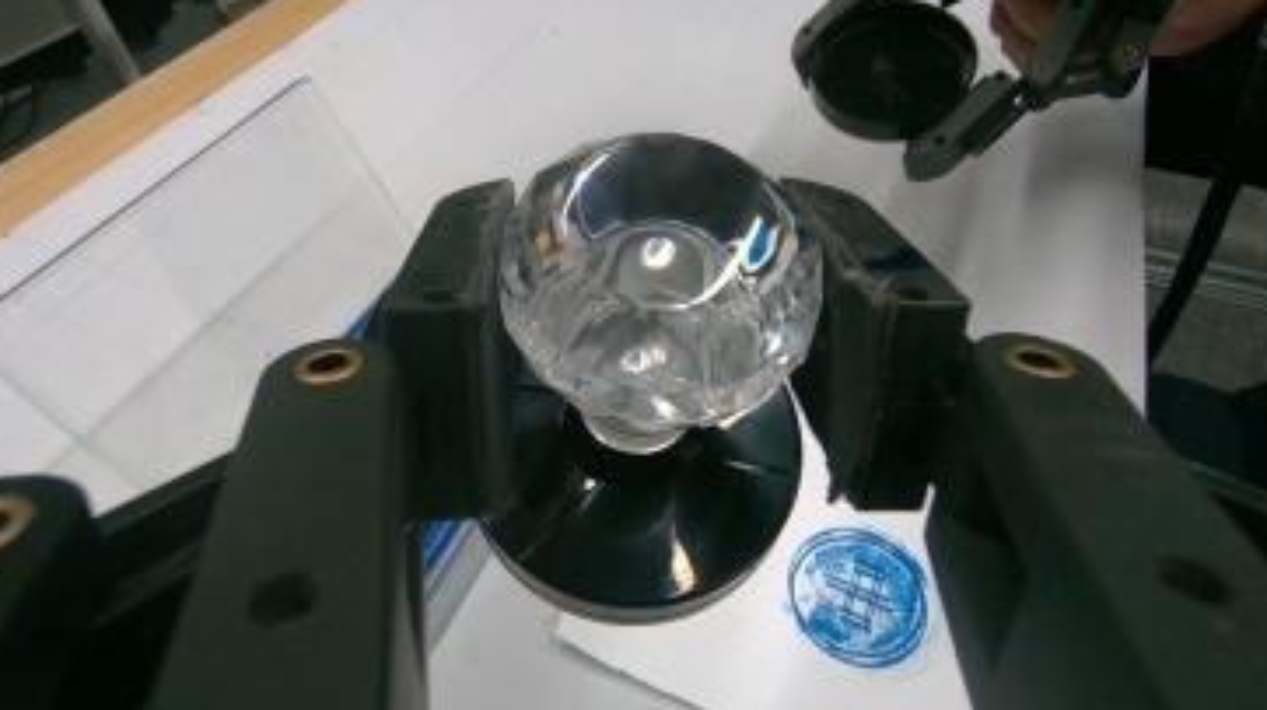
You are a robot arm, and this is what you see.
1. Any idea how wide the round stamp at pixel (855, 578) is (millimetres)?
39 millimetres
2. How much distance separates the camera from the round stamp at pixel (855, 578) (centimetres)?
23 centimetres
